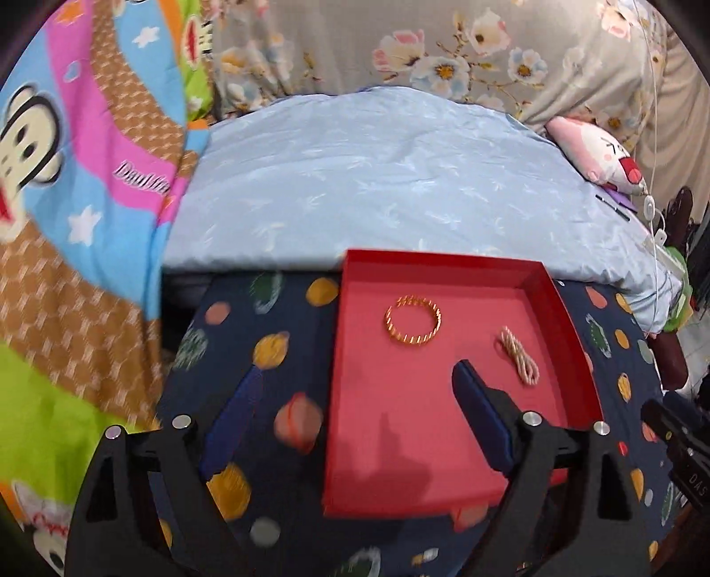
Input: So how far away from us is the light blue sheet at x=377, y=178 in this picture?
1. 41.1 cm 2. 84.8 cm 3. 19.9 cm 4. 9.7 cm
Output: 1
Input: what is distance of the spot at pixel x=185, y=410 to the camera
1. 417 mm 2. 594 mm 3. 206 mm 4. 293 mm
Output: 3
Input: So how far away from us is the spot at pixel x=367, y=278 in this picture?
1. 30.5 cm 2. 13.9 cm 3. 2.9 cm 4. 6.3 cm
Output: 1
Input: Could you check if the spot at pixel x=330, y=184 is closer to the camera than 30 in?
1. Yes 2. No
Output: 1
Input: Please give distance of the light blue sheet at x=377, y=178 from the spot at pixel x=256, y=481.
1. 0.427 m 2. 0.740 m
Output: 1
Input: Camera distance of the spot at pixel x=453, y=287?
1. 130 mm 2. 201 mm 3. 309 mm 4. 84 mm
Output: 3
